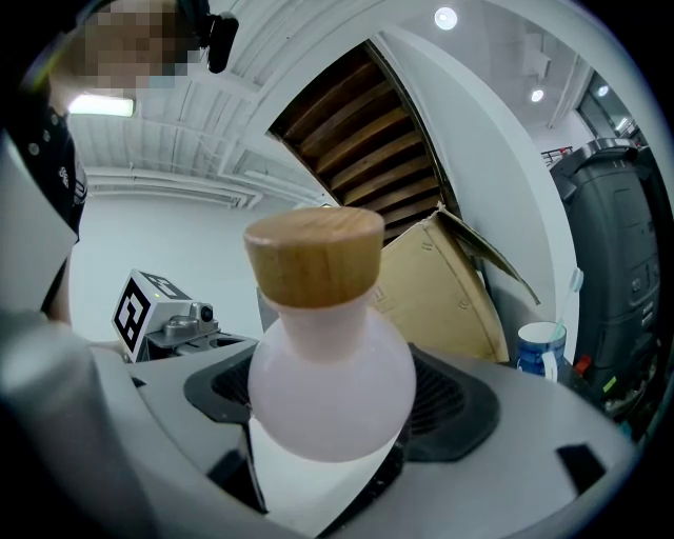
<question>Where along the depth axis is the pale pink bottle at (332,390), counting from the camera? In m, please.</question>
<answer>0.064 m</answer>
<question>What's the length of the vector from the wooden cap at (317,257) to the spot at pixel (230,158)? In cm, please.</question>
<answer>220.7 cm</answer>
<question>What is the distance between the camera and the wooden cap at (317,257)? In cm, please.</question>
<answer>4.9 cm</answer>
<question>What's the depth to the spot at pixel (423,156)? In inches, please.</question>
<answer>56.4 in</answer>
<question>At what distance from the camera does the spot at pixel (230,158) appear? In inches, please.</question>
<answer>55.6 in</answer>
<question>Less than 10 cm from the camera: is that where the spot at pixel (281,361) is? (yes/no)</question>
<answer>yes</answer>
